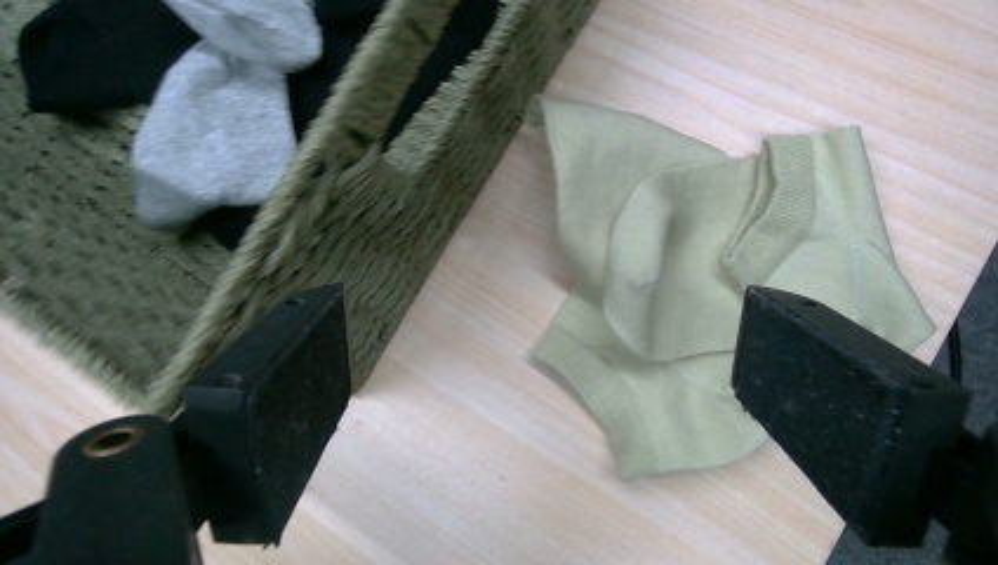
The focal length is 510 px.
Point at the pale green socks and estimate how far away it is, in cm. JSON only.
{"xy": [693, 309], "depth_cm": 21.8}
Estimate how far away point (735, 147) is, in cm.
22.3
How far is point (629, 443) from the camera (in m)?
0.215
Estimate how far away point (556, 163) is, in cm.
20.1
